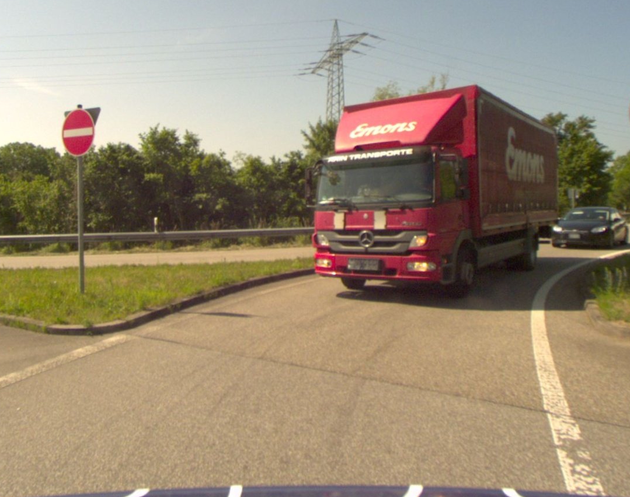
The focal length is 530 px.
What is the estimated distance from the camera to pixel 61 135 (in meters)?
7.98

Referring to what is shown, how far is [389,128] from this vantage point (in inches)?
378

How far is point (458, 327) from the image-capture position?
310 inches

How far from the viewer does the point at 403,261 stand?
28.6 feet

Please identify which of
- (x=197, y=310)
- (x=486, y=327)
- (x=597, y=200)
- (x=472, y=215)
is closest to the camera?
(x=486, y=327)

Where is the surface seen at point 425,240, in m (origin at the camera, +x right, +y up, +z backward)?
(1.62, 0.15, -8.53)

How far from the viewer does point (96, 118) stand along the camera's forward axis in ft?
25.0

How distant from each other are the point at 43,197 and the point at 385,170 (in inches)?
870

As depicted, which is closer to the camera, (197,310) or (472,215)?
(197,310)

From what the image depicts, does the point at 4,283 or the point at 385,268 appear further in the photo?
the point at 4,283

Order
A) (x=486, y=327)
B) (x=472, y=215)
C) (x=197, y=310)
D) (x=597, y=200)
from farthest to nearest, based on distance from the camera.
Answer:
1. (x=597, y=200)
2. (x=472, y=215)
3. (x=197, y=310)
4. (x=486, y=327)

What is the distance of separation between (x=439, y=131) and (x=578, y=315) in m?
3.48

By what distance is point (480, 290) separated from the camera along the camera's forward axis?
37.6 ft

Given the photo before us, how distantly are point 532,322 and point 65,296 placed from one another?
24.2ft

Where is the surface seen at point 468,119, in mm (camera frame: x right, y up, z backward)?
(2535, 2235, -9481)

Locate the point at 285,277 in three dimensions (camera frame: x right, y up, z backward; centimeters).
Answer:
(-75, -64, -1194)

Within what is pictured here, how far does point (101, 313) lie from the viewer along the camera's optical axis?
739cm

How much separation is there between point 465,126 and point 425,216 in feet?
6.45

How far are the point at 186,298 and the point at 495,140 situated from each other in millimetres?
6335

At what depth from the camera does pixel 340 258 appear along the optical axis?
9.37 metres

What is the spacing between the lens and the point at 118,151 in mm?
26021

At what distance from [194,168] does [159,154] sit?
2487 mm

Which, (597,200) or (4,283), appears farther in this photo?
(597,200)
